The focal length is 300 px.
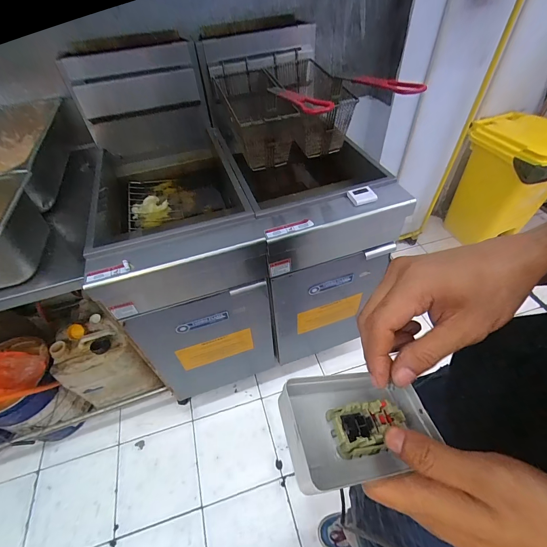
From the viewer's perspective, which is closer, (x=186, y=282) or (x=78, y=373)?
(x=186, y=282)

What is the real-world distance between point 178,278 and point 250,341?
409 mm

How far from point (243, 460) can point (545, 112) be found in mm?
2339

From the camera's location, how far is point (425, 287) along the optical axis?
183 mm

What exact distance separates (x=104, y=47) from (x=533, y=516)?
128.0cm

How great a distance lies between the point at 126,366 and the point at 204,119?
0.929 meters

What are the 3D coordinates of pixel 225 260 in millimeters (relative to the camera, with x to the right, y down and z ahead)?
(-111, -29, 684)

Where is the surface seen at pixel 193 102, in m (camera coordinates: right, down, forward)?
(-0.264, -0.565, 0.979)

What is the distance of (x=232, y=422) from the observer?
1.221m

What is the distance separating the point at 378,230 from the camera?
2.620 feet

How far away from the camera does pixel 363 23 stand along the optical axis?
1089mm

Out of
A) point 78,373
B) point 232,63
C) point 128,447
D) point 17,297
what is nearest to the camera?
point 17,297

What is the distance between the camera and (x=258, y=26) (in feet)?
3.080

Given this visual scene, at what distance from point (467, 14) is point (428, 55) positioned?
0.543ft

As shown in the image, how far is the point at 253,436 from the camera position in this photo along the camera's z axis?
118.5cm

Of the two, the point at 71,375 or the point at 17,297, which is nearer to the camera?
the point at 17,297

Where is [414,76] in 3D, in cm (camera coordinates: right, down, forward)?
(55.4, -77.5, 116.4)

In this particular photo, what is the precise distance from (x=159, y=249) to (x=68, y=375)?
2.146ft

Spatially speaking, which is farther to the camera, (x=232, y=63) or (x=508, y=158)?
(x=508, y=158)

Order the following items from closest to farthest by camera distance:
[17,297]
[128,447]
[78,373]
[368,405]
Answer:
[368,405] < [17,297] < [78,373] < [128,447]

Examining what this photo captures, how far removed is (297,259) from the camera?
2.548ft

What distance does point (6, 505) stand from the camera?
42.63 inches

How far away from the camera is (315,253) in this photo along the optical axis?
784 mm
